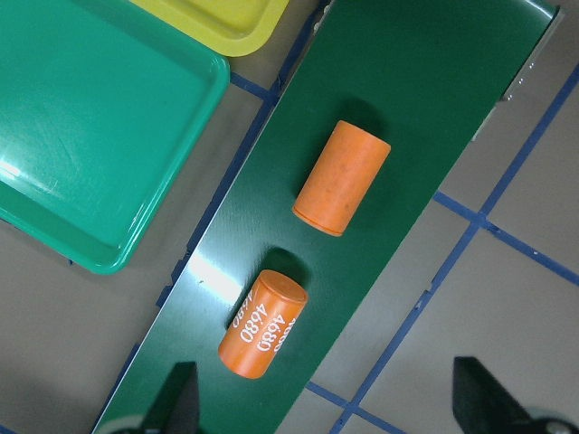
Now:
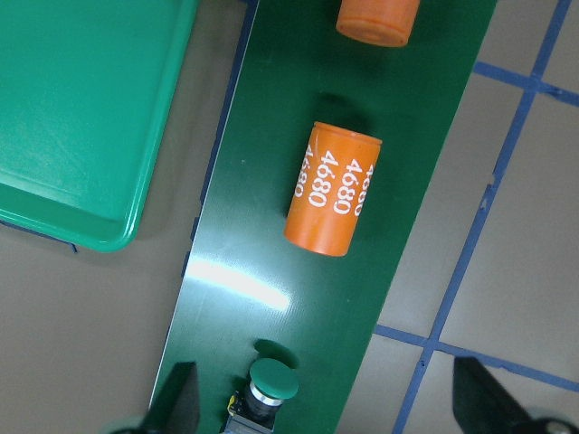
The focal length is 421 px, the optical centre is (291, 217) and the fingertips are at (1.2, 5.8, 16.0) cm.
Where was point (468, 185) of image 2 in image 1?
[409, 287]
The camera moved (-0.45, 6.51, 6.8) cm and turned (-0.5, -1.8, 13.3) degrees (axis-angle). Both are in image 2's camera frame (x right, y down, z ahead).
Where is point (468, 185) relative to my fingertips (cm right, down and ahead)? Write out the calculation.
Same point in image 1: (409, 287)
Lens distortion: small
Corrected for the turn = (409, 287) rotated by (0.5, 1.8, -13.3) degrees = (436, 253)
Shift in y = 253 − 185 = 68 px
Pixels from centre = 253 − 217 = 36 px
Depth = (focal length × move down − pixels from centre × move ahead) ÷ shift = (421 × 6.51 − 36 × 6.8) ÷ 68 = (2740.71 − 244.8) ÷ 68 = 2495.91 ÷ 68 = 36.7 cm
Right of the camera = (x − centre x) × depth ÷ focal length = (468 − 291) × 36.7 ÷ 421 = 15.4 cm
Down from the camera = (y − centre y) × depth ÷ focal length = (185 − 217) × 36.7 ÷ 421 = -2.8 cm
From the fingertips = (right, down, depth) − fingertips = (15.4, -2.8, 36.7) − (1.2, 5.8, 16.0) = (14.2, -8.6, 20.7) cm
Between the fingers? no
